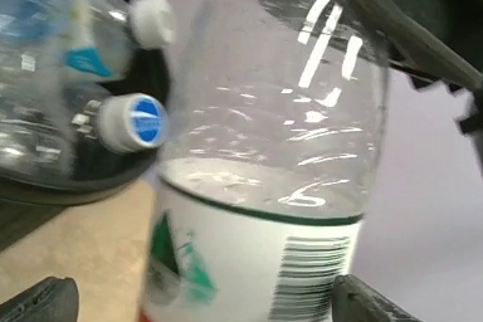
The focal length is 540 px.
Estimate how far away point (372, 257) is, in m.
0.744
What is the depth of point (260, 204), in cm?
13.6
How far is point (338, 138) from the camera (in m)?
0.141
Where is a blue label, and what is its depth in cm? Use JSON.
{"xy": [146, 112], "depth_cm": 29.8}
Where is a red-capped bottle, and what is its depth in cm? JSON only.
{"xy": [268, 154], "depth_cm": 13.9}
